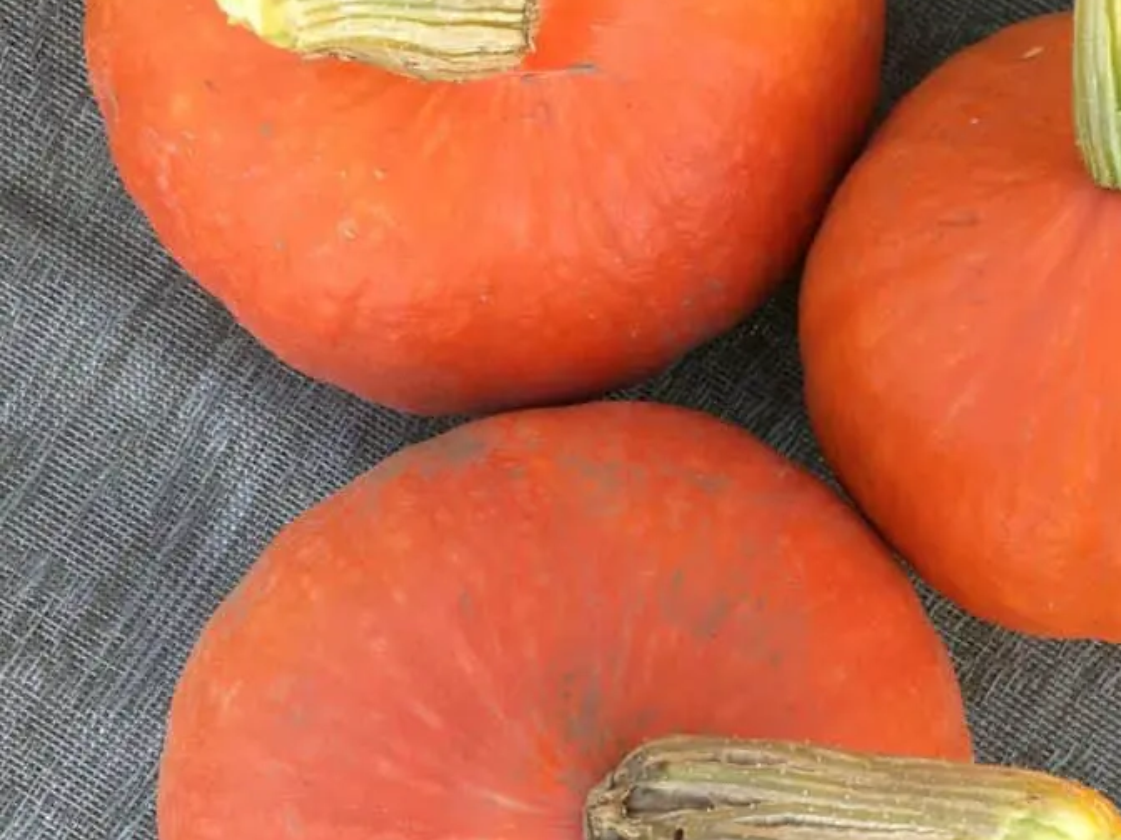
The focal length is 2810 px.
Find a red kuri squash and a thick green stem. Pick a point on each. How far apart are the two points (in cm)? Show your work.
Red kuri squash: at (586, 795), depth ≈ 67.2 cm
Thick green stem: at (851, 839), depth ≈ 58.2 cm
Offset across the image ≈ 6.1 cm
Depth offset = 67.2 - 58.2 = 9.0 cm
Distance = √(offset across the image² + depth offset²) = √(6.1² + 9.0²) = 10.9 cm
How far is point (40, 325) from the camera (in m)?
0.85
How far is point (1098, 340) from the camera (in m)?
0.67
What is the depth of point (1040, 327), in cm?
67.8
